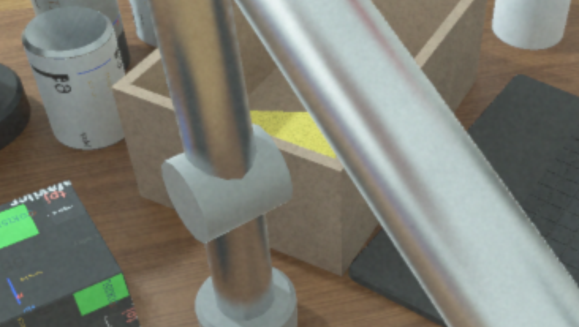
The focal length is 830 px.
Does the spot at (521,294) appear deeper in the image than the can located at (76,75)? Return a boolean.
False
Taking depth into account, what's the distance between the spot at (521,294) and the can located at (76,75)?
569 mm.
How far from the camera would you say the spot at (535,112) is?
804 mm.
